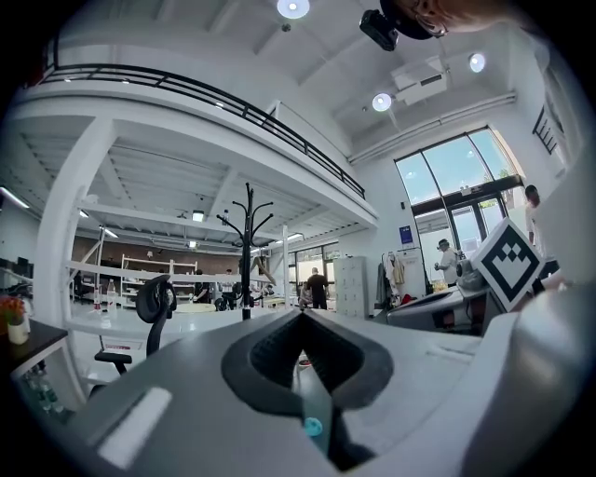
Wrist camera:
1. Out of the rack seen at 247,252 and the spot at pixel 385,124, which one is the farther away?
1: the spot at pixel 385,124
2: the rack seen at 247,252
1
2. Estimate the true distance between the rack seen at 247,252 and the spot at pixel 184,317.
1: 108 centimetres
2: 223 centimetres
1
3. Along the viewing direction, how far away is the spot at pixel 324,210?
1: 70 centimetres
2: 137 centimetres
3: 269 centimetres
3
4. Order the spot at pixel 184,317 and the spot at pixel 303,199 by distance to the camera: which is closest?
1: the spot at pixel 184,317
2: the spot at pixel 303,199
1
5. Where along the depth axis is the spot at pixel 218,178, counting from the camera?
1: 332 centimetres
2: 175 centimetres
2
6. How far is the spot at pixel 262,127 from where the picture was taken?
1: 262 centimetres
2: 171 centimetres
2
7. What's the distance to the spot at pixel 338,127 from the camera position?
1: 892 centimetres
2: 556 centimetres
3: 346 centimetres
3
